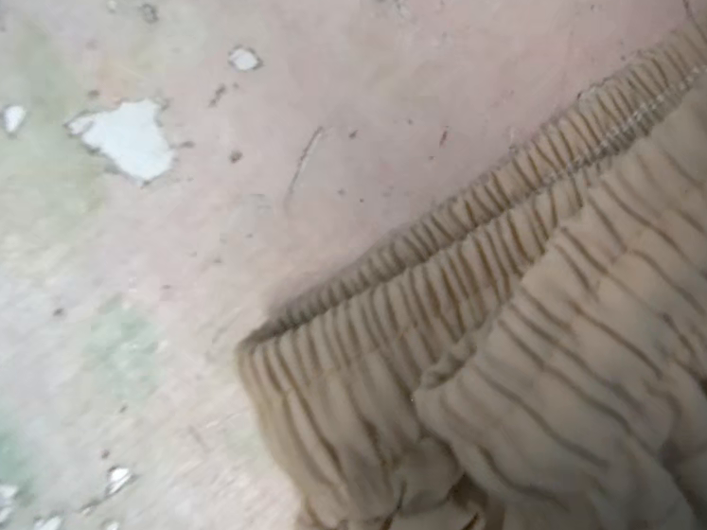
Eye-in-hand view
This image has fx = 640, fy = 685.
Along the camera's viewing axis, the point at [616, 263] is 95 mm out.
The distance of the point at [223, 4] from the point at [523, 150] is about 62 mm.
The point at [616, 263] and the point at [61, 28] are 103 mm apart.
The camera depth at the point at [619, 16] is 120 mm.
